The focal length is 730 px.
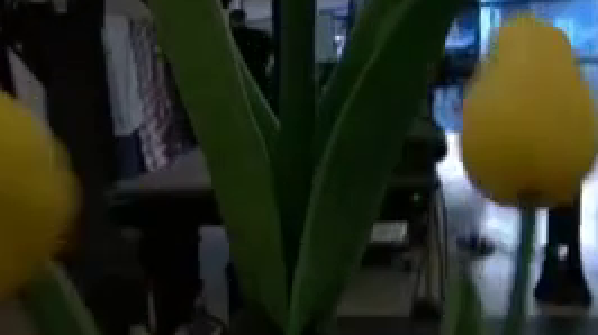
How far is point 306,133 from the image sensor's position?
3.80 inches

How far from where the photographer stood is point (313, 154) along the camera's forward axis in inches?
3.79

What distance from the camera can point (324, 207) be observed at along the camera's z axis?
93mm

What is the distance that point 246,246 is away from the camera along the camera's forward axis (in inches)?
3.84
